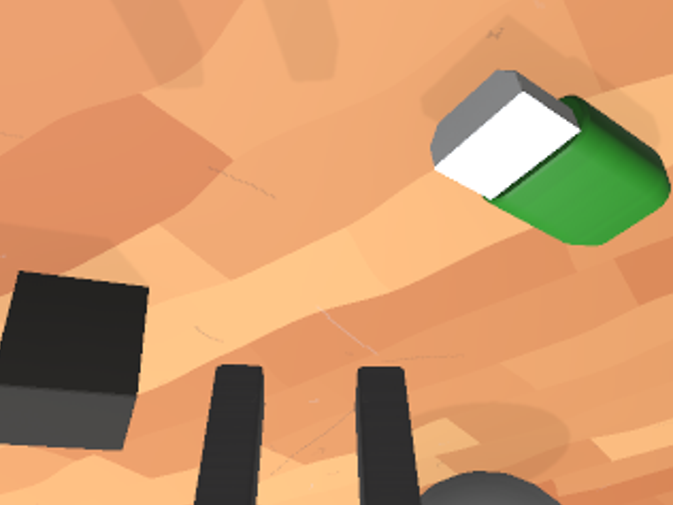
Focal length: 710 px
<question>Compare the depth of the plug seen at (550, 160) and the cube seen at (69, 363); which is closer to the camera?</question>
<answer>The plug</answer>
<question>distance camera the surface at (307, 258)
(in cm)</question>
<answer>16.1 centimetres</answer>
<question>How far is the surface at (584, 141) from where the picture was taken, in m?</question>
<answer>0.122 metres</answer>
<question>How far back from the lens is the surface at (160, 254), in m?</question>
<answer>0.156 metres</answer>
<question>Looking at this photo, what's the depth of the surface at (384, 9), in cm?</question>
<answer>11.2 centimetres</answer>
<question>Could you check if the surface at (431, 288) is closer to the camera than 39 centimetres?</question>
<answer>Yes</answer>
